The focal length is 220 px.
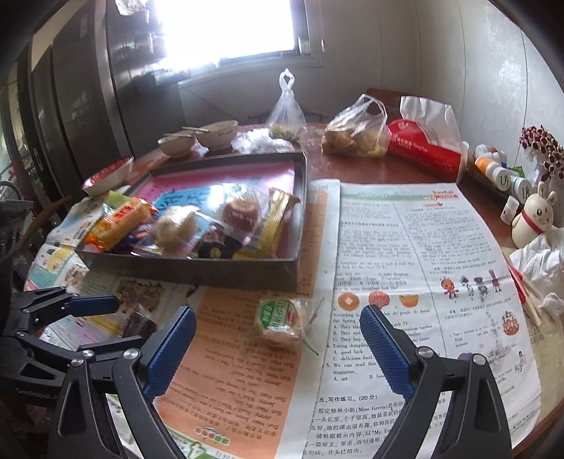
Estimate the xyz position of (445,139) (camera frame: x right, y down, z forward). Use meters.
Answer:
(0.318, -0.205, 0.284)

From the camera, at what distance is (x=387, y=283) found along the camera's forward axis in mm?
180

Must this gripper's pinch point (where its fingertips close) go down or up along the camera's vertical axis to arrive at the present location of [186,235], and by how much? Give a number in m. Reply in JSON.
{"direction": "up", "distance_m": 0.048}

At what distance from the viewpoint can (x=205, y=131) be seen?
438mm

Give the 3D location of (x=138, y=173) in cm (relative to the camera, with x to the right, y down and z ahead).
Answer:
(-38.9, -20.3, 48.0)

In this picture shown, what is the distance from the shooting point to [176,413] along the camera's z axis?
11.0cm

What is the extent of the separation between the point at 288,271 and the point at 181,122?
4.685 feet

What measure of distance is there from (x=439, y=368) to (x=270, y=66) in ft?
4.665

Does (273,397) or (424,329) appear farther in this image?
(424,329)

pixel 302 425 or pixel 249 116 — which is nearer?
pixel 302 425

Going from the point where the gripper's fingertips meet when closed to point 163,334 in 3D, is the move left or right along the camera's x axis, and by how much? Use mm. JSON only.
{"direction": "left", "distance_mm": 54}

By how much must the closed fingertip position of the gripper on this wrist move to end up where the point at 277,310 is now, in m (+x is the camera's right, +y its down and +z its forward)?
(-0.003, 0.008, 0.018)

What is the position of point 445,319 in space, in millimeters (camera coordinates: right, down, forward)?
(147, 64, 143)

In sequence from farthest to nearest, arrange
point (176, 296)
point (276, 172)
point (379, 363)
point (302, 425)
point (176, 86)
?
1. point (176, 86)
2. point (276, 172)
3. point (176, 296)
4. point (302, 425)
5. point (379, 363)

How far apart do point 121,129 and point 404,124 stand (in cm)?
108.9

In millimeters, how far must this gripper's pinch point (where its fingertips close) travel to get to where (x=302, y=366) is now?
51

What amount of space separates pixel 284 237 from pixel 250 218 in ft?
0.163

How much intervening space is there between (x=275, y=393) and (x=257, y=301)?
0.261 feet

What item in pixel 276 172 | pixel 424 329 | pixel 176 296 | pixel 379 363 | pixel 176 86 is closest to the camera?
pixel 379 363

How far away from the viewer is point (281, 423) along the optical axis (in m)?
0.108

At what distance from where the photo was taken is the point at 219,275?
17.8cm

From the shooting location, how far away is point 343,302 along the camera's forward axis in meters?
0.172

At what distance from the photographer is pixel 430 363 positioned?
5.8 centimetres

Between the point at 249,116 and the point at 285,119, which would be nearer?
the point at 285,119

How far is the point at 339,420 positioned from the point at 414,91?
5.064 feet

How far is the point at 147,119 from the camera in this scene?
83.3 centimetres

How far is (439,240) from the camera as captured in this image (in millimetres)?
207
